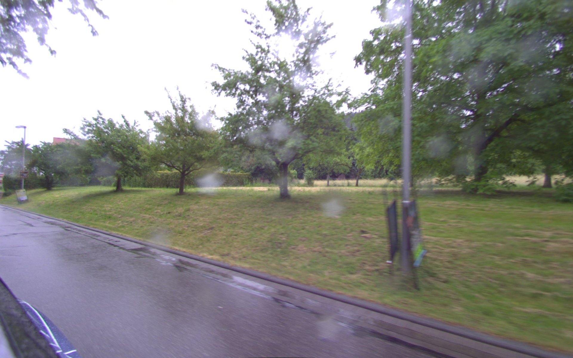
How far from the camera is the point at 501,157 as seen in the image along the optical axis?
1019cm

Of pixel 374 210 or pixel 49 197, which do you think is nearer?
pixel 374 210

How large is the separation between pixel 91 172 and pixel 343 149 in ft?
54.6

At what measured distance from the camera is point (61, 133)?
20308 mm

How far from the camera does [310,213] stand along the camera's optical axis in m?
8.50

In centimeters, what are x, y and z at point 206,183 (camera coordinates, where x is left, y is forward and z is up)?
(667, 2625, -49)

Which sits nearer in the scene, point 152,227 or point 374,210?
point 374,210

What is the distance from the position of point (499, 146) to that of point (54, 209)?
919 inches

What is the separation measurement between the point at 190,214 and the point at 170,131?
228 inches

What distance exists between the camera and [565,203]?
7.96 m

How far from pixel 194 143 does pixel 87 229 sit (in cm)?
574

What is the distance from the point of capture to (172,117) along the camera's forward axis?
49.6 feet

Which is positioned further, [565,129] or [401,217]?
[565,129]

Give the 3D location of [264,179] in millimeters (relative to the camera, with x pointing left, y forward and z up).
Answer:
(1788, 30485, -139)

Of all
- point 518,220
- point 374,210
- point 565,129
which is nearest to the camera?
point 518,220

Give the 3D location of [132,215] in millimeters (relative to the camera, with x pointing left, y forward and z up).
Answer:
(6196, 12289, -1501)

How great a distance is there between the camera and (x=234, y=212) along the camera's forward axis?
9829 mm

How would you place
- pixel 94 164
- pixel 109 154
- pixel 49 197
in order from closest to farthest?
1. pixel 94 164
2. pixel 109 154
3. pixel 49 197

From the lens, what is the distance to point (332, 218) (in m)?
7.75

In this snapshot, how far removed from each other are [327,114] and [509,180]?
679 cm

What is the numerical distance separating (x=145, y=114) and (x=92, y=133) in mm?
6252

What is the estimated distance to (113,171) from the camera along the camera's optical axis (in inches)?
771

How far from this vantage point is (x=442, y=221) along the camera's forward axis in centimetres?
661
